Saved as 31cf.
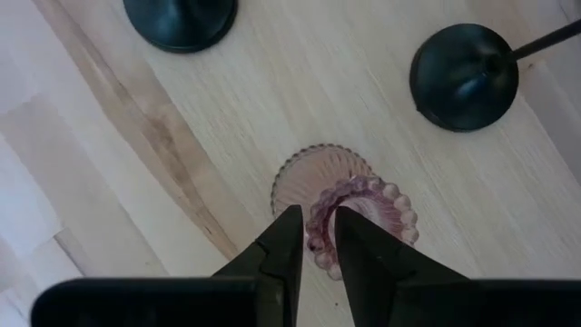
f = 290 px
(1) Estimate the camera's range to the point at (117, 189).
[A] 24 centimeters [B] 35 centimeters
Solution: [A]
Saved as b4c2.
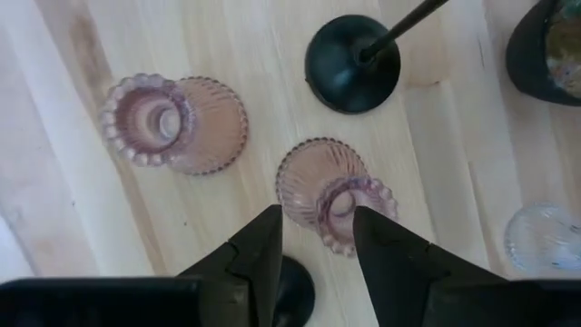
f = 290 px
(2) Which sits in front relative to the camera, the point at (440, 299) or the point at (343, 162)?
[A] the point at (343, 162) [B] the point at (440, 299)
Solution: [B]
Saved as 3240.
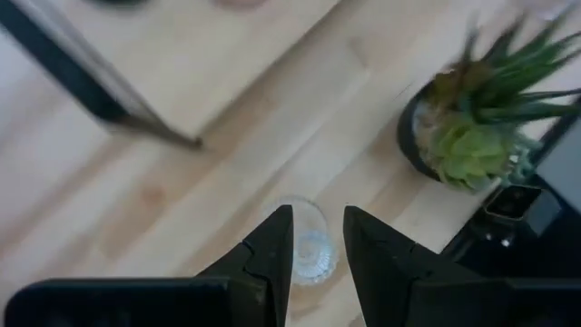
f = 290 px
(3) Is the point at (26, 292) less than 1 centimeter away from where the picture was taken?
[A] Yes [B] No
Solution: [B]
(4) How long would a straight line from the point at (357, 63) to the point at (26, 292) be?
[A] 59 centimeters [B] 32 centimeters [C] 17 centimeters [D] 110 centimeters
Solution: [B]
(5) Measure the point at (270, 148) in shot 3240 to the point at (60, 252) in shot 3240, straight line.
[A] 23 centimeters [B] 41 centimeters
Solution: [A]
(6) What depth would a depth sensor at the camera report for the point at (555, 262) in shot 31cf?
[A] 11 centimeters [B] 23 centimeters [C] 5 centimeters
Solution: [B]
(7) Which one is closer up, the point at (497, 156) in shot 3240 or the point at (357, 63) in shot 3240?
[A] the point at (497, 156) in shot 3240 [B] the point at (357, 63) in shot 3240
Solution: [A]
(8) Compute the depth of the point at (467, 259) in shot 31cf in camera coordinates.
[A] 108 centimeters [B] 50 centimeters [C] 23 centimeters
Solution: [C]
